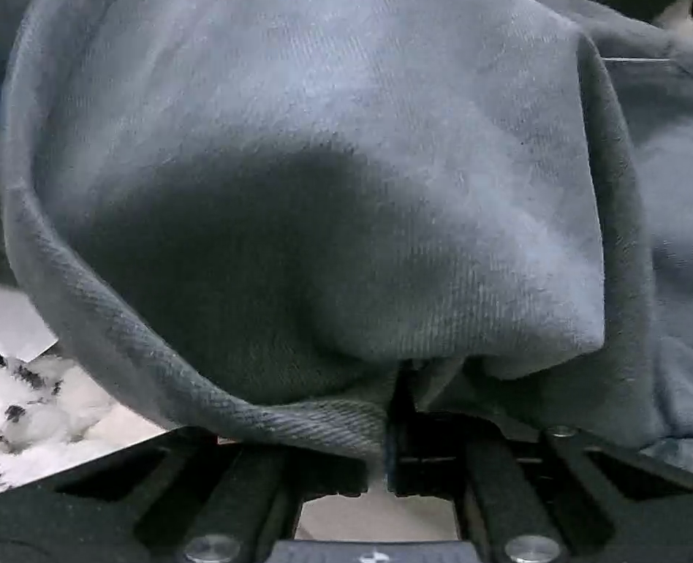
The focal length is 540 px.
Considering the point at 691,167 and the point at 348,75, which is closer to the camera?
the point at 348,75

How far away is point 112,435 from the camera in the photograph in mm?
338

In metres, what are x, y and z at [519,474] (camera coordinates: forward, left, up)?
(0.074, -0.025, -0.029)

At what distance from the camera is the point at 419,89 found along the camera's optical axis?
0.259ft

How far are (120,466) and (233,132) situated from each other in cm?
5.4

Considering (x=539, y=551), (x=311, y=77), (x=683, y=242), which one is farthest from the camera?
(x=683, y=242)

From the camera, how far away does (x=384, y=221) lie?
76 millimetres

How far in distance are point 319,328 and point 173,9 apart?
0.060 m

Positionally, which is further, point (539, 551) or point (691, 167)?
point (691, 167)

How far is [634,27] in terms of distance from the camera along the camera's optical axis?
268 millimetres

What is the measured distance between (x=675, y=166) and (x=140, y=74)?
274 millimetres

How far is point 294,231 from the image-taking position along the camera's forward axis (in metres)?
0.079

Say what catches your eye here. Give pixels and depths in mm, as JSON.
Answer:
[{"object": "jeans", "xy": [311, 96], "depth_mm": 74}]

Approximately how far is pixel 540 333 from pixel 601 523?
31 mm

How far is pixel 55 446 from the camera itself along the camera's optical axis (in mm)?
297

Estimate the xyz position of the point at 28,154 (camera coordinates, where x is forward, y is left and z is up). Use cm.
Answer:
(7.9, 5.5, 2.1)

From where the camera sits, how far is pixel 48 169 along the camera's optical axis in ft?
0.269

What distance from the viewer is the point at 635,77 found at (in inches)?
10.54
